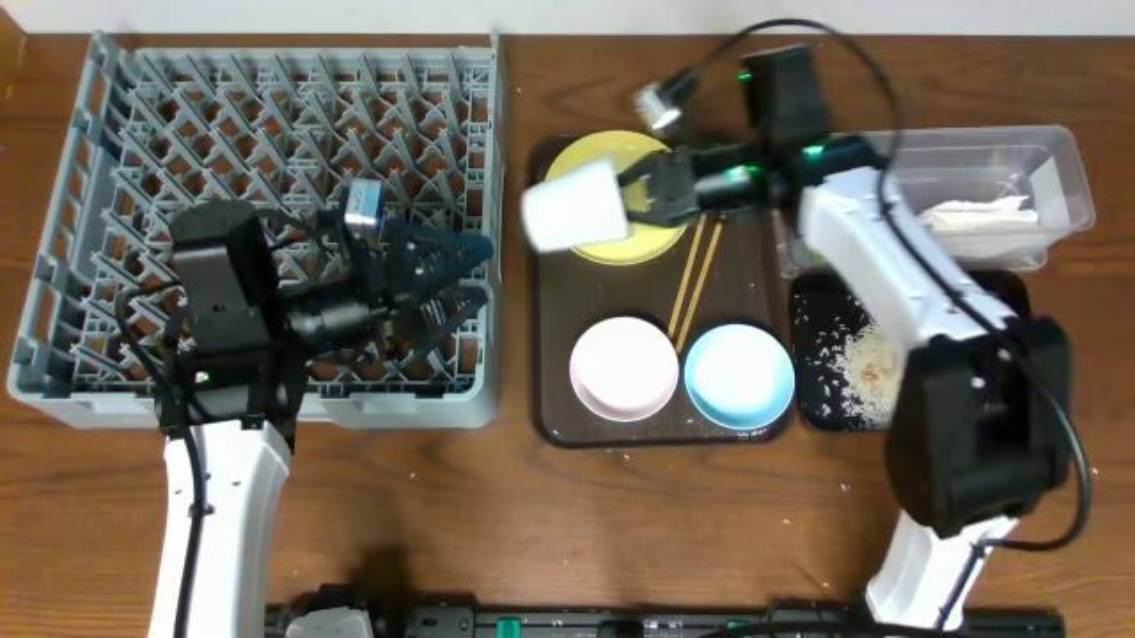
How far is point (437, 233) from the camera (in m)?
0.594
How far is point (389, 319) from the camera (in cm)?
57.8
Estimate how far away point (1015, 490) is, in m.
0.499
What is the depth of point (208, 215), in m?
0.554
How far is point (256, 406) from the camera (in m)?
0.508
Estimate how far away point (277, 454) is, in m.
0.516
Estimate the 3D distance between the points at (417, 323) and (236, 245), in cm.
17.4
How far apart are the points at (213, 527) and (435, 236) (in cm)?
24.5
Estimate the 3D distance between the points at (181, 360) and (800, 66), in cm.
52.1
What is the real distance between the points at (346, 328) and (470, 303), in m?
0.120
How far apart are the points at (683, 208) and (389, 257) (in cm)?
26.1
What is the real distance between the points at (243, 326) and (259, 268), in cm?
4.2
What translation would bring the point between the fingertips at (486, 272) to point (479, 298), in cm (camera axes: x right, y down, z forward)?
-1.0, 2.0, 3.9
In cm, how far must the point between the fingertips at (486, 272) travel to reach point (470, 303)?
4.7
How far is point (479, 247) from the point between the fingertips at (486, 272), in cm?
4.9
